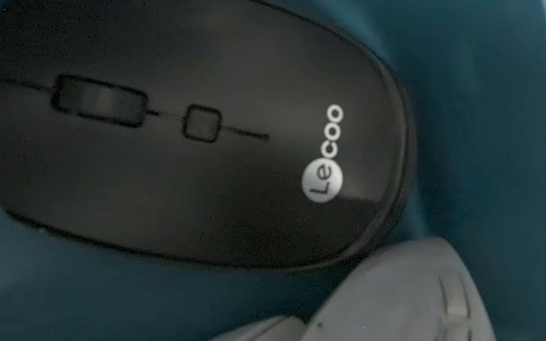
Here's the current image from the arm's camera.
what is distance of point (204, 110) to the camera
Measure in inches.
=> 3.9 inches.
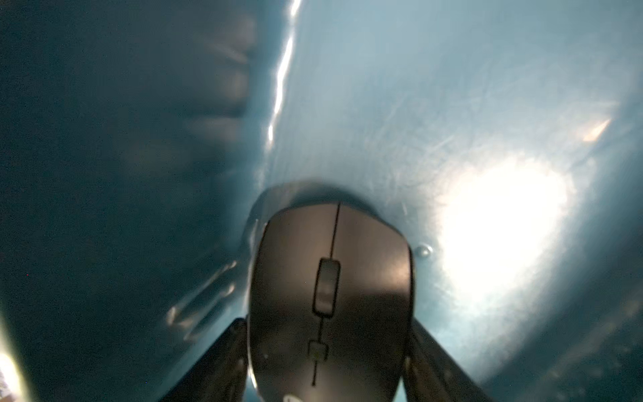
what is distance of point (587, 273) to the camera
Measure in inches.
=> 2.9 inches.
